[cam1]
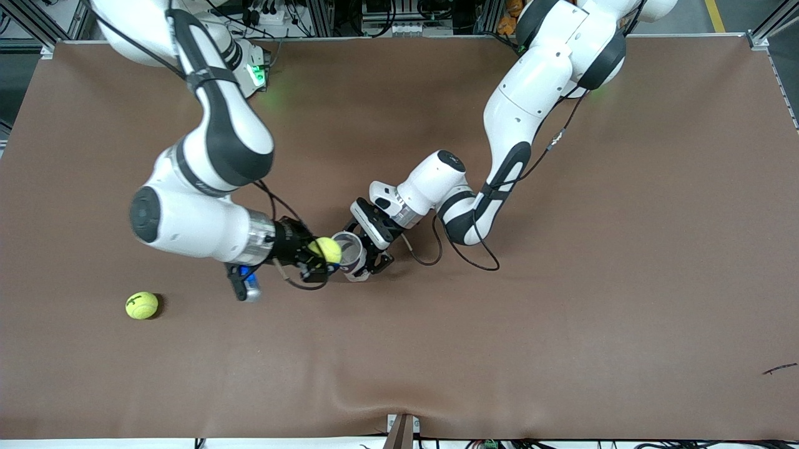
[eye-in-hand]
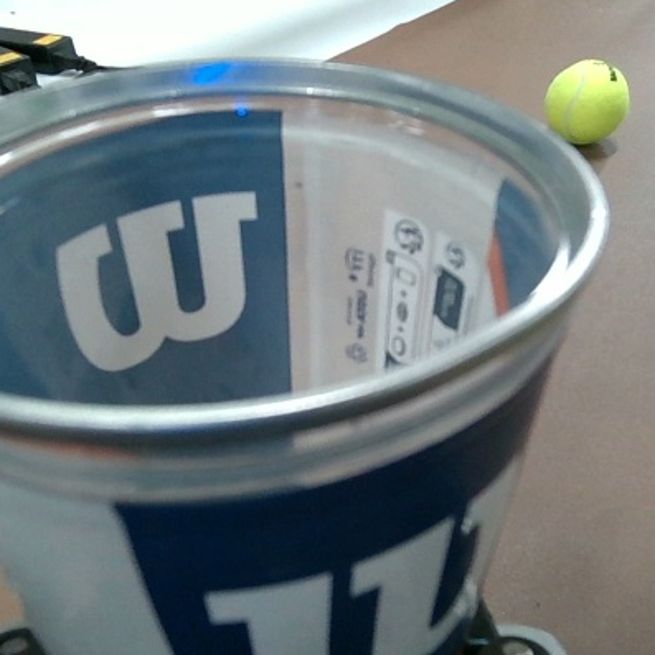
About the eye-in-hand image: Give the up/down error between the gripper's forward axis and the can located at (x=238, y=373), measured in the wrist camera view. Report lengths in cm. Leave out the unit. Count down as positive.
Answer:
-6.0
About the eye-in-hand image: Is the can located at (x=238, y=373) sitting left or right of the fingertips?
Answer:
left
